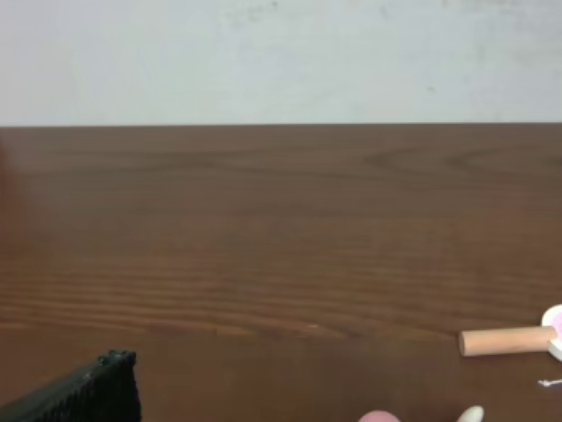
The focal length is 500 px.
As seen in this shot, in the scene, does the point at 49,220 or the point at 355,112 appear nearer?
the point at 49,220

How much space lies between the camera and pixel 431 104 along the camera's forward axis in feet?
1.869

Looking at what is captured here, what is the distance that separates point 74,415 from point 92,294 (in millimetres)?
334

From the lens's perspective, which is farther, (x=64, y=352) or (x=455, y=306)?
(x=64, y=352)

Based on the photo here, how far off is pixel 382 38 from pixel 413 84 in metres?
0.064

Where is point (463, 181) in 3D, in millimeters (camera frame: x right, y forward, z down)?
(179, 464, -29)

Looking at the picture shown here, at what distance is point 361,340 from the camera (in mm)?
318

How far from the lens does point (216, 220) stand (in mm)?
464

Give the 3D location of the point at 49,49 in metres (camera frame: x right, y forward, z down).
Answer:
(-0.274, 0.648, -0.195)

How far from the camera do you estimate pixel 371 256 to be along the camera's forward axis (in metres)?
0.389

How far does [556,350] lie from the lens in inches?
10.74

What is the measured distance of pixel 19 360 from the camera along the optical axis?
35.3 cm

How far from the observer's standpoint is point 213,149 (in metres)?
0.590

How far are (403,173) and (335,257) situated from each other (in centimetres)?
14.6

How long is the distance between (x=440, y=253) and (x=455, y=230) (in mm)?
35

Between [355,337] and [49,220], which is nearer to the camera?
[355,337]

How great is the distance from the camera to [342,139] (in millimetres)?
571

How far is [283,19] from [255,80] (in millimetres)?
81

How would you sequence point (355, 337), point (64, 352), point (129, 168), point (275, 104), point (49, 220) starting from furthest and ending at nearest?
1. point (275, 104)
2. point (129, 168)
3. point (49, 220)
4. point (64, 352)
5. point (355, 337)

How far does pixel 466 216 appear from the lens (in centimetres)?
41.5

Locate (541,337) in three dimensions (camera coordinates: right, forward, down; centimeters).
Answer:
(15.7, 27.9, 7.7)

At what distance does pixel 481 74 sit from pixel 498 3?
0.077 m

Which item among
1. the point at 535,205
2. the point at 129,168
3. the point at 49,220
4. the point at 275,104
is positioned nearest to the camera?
the point at 535,205
